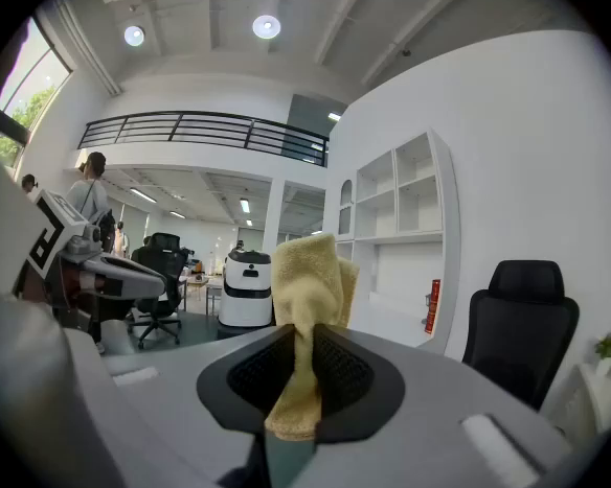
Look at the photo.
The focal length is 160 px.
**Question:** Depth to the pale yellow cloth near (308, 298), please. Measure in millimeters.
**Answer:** 105

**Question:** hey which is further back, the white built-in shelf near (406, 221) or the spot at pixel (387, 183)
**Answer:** spot at pixel (387, 183)

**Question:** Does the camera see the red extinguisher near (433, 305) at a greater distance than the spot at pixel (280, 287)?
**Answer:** yes

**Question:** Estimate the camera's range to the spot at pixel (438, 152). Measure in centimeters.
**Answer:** 65.1

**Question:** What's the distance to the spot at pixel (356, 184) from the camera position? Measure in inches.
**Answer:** 50.7

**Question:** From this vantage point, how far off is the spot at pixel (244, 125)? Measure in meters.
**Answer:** 2.580

